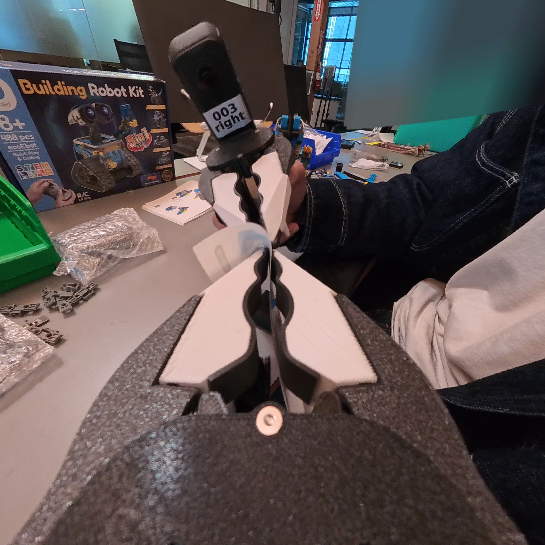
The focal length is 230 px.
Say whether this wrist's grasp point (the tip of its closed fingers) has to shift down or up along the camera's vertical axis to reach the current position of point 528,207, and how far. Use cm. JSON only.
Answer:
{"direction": "up", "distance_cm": 5.0}

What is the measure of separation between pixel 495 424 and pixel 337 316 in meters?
0.237

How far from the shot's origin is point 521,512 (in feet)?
0.439

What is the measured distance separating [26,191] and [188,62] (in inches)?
18.39

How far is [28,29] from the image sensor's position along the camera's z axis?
7.708ft

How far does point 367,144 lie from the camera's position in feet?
4.513

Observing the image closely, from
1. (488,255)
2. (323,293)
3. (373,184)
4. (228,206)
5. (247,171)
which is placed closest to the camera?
(323,293)

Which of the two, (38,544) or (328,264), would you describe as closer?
(38,544)

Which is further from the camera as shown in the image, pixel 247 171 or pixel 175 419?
pixel 247 171

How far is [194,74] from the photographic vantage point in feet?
0.606

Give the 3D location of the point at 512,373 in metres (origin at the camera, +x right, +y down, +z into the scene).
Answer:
(0.203, 0.086, 0.194)

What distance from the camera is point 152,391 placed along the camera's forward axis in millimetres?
61

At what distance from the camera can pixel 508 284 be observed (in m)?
0.250

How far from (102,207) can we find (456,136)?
5.661 ft

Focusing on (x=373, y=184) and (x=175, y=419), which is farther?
(x=373, y=184)

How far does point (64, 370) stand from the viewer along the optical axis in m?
0.229

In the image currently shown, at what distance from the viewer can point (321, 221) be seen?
31.9cm

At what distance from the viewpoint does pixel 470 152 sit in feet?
0.993

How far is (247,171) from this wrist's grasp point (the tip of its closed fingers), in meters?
0.112

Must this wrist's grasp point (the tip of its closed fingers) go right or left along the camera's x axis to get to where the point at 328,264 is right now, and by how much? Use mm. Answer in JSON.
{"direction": "right", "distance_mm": 90}

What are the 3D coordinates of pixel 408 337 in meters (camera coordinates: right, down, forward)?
(0.192, 0.092, 0.324)

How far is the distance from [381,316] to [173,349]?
402mm

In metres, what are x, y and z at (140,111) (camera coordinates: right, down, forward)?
(-0.290, -0.353, 0.502)

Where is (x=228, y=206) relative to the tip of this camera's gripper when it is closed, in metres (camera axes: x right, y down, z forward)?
(-0.035, -0.038, 0.029)

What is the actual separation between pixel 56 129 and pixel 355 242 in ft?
1.847

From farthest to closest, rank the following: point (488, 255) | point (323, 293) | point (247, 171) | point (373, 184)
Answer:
point (373, 184)
point (488, 255)
point (247, 171)
point (323, 293)

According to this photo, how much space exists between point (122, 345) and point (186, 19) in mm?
784
